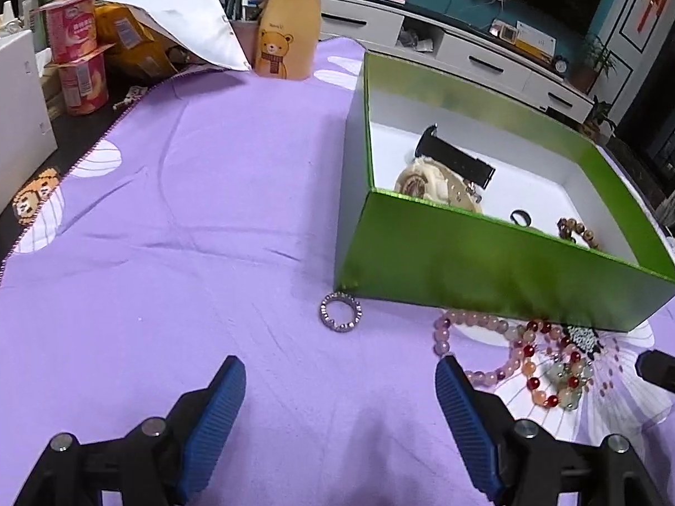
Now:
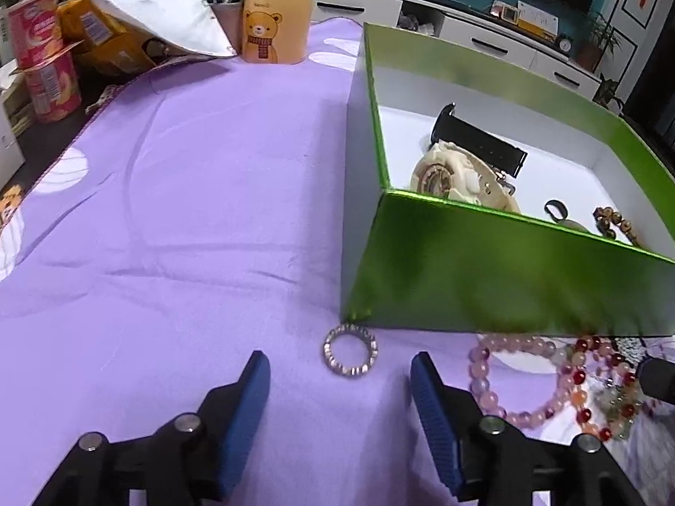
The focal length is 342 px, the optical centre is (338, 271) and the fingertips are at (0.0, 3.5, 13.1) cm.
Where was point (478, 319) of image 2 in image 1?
[443, 297]
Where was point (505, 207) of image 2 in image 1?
[472, 211]
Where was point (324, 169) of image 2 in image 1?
[324, 173]
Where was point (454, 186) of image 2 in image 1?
[427, 193]
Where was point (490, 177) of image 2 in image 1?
[461, 187]
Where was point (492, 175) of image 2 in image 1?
[463, 186]
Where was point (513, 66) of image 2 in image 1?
[496, 93]
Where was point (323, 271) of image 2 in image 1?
[321, 252]
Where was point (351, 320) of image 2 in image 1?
[342, 289]
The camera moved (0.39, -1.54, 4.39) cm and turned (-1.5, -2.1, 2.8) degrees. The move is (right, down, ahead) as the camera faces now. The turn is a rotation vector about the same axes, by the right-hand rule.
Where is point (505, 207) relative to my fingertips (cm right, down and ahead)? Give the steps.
Same point in image 1: (472, 211)
Lens distortion: too large to triangulate
Estimated depth ~ 17.9 cm
Right of the camera ~ 9.7 cm
Down from the camera ~ -3.7 cm
From the fingertips = (right, down, depth) - fingertips = (9.7, -3.7, 17.9) - (0.0, 3.5, 13.1) = (9.7, -7.2, 4.8) cm
Would closing now pinch that exact spot? no
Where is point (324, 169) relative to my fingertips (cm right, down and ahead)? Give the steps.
Same point in image 1: (324, 173)
Lens distortion: small
Corrected for the turn = (324, 173) rotated by (1.5, 2.1, -2.8) degrees = (331, 164)
Shift in x = 331 - 324 = 7 px, too small to triangulate
Estimated depth ~ 20.2 cm
Right of the camera ~ -0.9 cm
Down from the camera ~ -6.2 cm
From the fingertips = (right, down, depth) - fingertips = (-0.9, -6.2, 20.2) - (0.0, 3.5, 13.1) = (-0.9, -9.7, 7.1) cm
Would closing now pinch that exact spot? no
